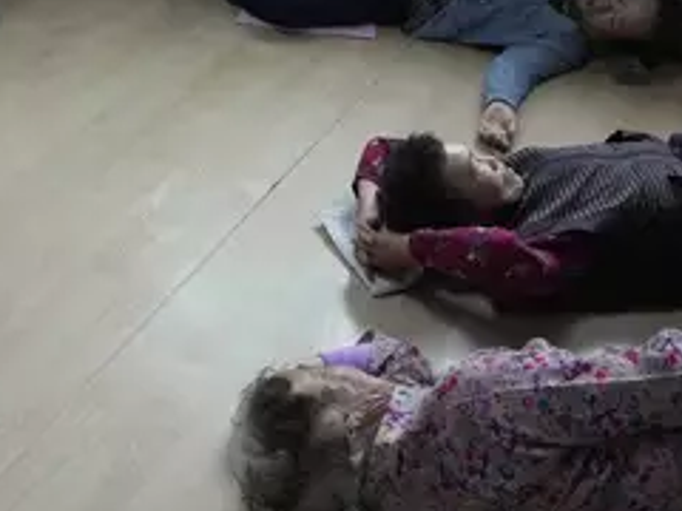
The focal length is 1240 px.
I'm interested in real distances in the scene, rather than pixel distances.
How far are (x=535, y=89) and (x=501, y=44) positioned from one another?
171 mm

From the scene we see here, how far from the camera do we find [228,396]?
1853 millimetres

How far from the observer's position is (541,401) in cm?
152

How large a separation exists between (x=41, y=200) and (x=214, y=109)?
0.50 m

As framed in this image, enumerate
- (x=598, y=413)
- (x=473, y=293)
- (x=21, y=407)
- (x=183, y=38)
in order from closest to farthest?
(x=598, y=413) → (x=21, y=407) → (x=473, y=293) → (x=183, y=38)

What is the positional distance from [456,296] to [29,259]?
28.7 inches

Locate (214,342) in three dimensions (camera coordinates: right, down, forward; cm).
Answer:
(-20, 14, 196)

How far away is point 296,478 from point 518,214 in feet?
2.56

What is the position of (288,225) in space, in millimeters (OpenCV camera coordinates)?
(-97, -55, 2244)

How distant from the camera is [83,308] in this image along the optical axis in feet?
6.55

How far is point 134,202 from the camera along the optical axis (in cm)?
226

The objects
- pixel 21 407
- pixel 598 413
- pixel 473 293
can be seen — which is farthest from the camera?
pixel 473 293

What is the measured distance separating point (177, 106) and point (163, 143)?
0.16m

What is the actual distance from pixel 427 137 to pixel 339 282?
0.93ft

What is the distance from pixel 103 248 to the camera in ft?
7.01

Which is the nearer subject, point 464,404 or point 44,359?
point 464,404

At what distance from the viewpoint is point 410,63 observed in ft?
9.33

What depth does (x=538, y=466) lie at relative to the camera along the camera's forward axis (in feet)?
5.07

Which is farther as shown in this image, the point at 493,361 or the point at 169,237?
the point at 169,237

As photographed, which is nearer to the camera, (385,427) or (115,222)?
(385,427)

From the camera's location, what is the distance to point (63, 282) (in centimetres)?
205

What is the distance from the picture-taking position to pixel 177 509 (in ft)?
5.48

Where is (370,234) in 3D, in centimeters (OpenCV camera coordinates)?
(5, -4, 210)
